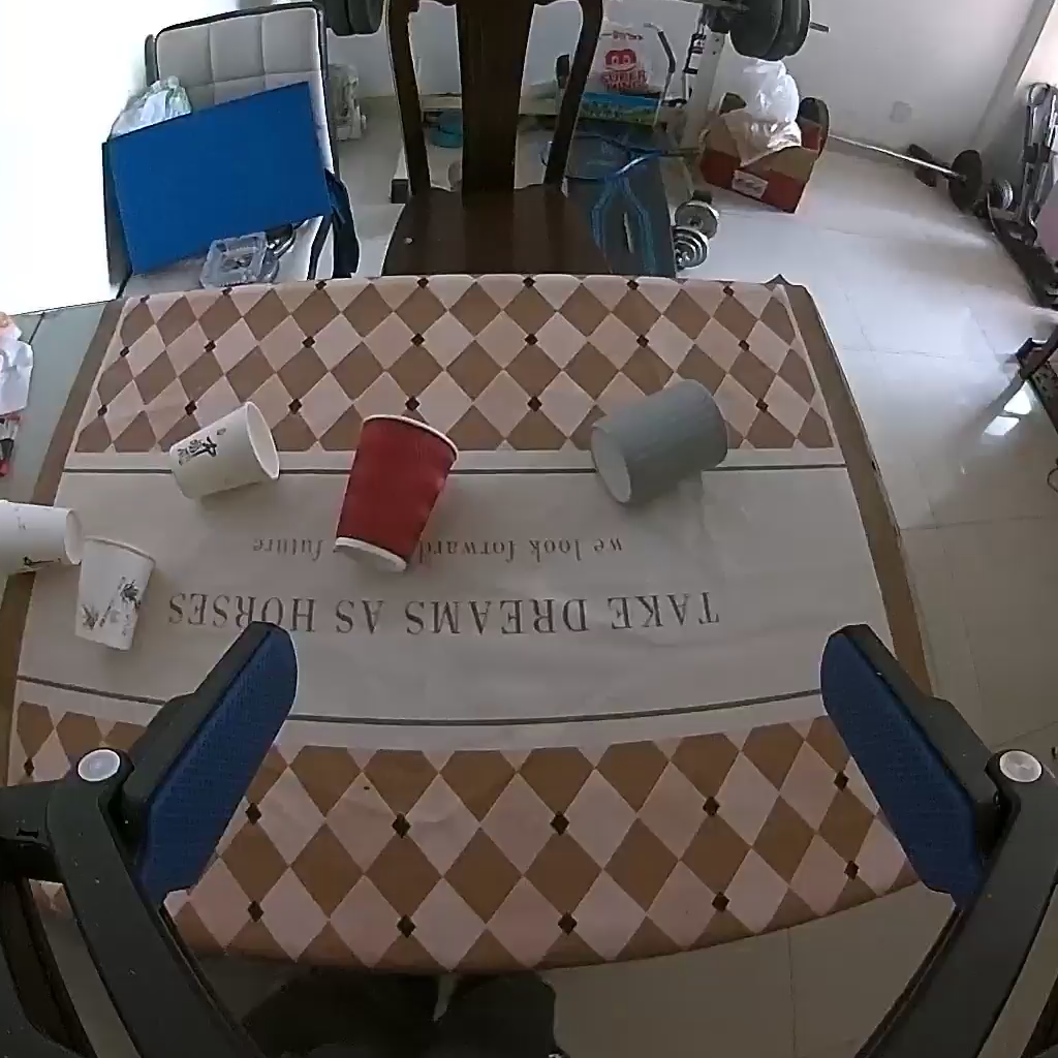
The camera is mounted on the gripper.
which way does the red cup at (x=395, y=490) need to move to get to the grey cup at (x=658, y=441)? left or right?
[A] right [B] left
[A]
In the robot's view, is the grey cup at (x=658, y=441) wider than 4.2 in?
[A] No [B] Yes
[A]
